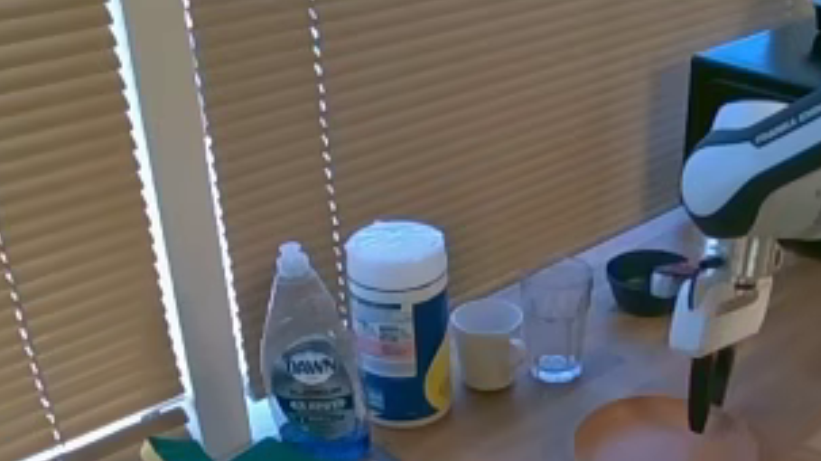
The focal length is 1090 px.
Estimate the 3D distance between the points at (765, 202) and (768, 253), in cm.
16.0
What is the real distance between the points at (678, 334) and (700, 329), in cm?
2.3
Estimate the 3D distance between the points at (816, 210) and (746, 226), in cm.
7.6
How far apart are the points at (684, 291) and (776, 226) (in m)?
0.120
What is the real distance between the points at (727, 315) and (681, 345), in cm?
7.8
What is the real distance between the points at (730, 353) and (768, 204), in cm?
25.3
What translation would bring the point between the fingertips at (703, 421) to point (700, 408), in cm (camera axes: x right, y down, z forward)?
-0.9, -1.6, -3.3
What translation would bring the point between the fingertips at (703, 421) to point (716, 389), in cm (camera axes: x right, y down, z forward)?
1.6, -3.6, 0.5
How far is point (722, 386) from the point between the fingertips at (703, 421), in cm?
4.4
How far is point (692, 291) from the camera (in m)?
1.075
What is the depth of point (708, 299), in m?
1.077
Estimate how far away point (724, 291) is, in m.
1.110
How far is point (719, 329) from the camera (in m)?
1.121
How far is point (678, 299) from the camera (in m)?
1.089
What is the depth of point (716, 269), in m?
1.116
